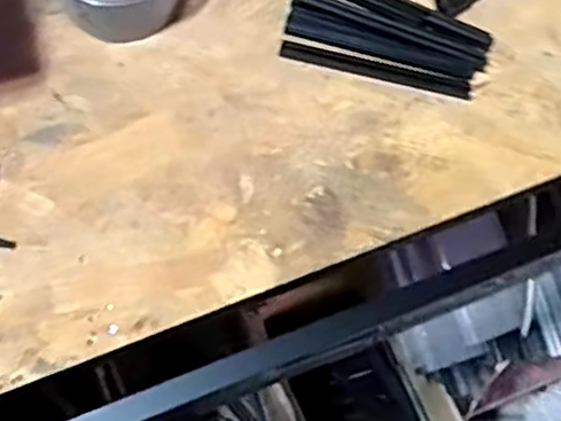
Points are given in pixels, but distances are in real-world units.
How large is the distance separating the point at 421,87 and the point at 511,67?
3.50 inches

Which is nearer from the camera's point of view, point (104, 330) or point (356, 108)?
point (104, 330)

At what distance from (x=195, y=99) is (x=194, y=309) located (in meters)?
0.188

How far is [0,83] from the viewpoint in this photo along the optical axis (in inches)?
26.96

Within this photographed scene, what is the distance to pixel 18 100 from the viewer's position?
68.6 centimetres

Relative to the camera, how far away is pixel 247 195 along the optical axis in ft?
2.181

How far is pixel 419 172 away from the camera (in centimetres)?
68.1

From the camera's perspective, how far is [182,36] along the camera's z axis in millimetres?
712

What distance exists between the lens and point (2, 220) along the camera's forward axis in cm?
64.5

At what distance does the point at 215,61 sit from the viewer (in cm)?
70.1

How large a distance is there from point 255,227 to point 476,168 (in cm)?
20.3

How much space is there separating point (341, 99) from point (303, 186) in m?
0.092

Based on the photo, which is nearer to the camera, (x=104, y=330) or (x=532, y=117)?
(x=104, y=330)

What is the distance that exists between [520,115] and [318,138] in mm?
188

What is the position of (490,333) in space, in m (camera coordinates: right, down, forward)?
(0.280, 0.162, 1.075)

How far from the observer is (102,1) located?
26.39 inches

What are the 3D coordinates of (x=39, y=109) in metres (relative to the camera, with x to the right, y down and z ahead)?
(-0.217, -0.091, 0.683)

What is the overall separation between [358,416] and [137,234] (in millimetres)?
769

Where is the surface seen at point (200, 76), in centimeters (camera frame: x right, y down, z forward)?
(-7.3, -12.2, 69.5)

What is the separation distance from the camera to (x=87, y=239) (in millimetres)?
648
